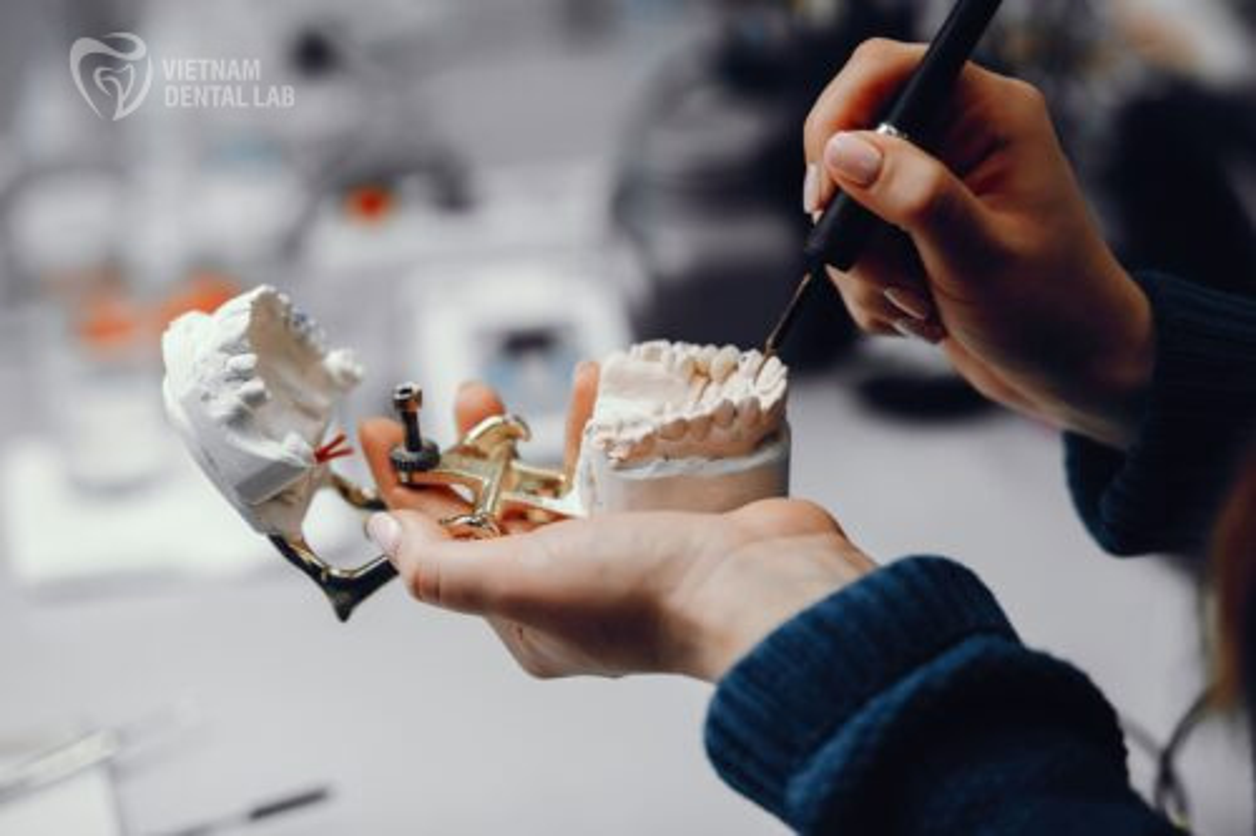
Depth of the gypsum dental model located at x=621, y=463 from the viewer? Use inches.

~25.1 inches

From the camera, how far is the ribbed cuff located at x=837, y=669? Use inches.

~22.0 inches

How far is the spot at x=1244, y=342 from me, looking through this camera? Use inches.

~28.0 inches

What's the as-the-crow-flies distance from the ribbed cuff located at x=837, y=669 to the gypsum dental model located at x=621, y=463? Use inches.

~4.4 inches

